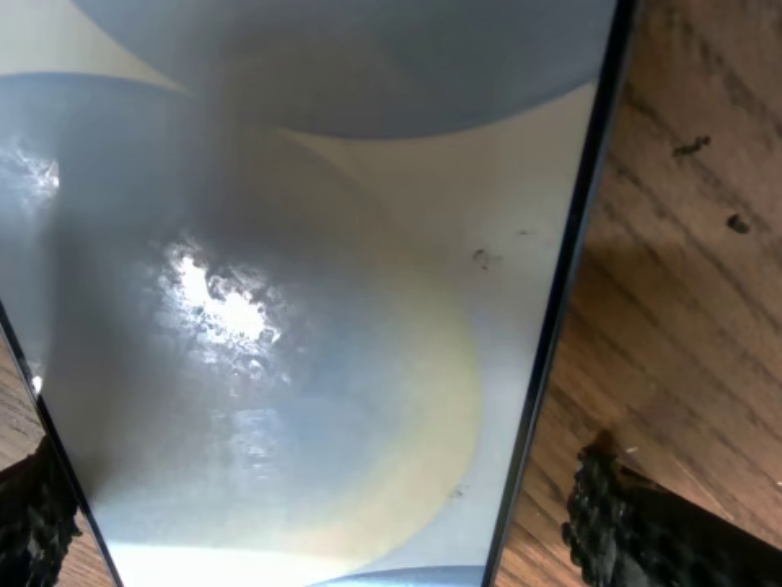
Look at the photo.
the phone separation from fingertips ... 56 mm
